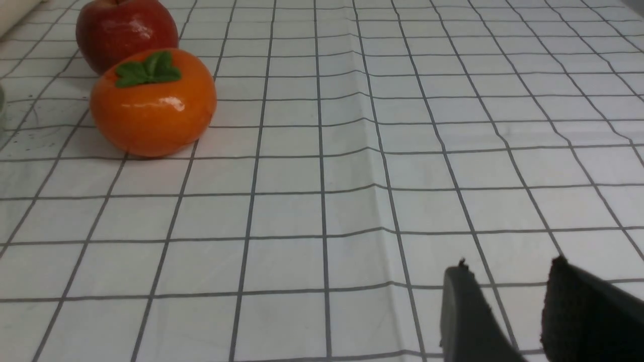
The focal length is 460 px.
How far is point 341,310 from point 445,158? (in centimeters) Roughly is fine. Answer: 15 centimeters
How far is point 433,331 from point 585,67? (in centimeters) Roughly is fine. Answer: 34 centimeters
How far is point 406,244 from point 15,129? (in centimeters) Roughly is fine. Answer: 32 centimeters
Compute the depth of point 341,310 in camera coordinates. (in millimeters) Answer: 242 millimeters
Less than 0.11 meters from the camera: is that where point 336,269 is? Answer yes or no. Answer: No
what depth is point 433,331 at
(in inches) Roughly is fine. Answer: 9 inches
